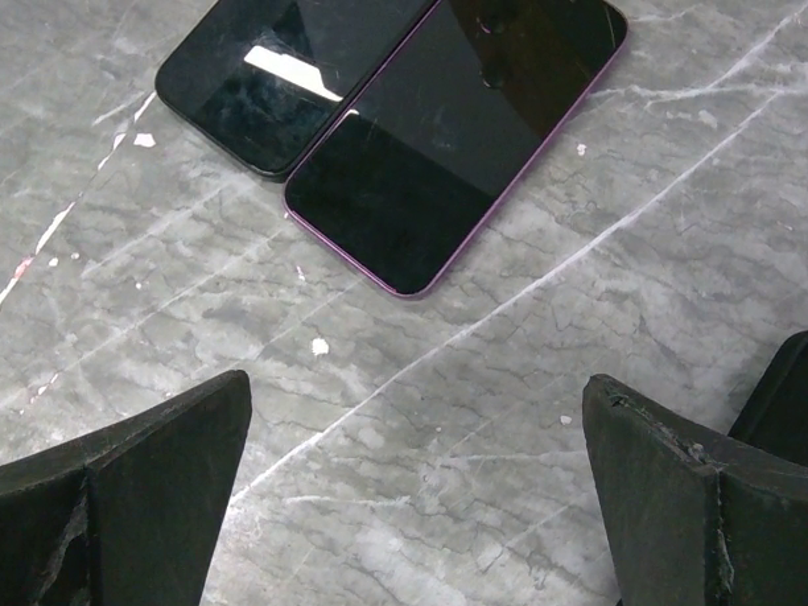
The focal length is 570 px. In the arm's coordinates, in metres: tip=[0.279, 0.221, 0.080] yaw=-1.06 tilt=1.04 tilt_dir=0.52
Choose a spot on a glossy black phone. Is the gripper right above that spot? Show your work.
Glossy black phone: pixel (273, 62)
Where the gripper would land: (428, 394)
Gap right in the picture: about -0.062 m
Gap up in the picture: about 0.131 m
Picture right, in the arm's axes = (cos(yaw), sin(yaw)) = (cos(-1.06), sin(-1.06)) = (0.489, -0.872)
Picture up, in the arm's axes = (-sin(yaw), cos(yaw)) = (0.872, 0.489)
Move = gap right * picture right + gap up * picture up = -0.062 * (0.489, -0.872) + 0.131 * (0.872, 0.489) = (0.084, 0.118) m
Target = tip + move = (0.279, 0.221) + (0.084, 0.118) = (0.363, 0.339) m
Length of the move = sqrt(0.084^2 + 0.118^2) = 0.145 m
Lined up (within 0.02 m)? 0.145 >= 0.02, so no
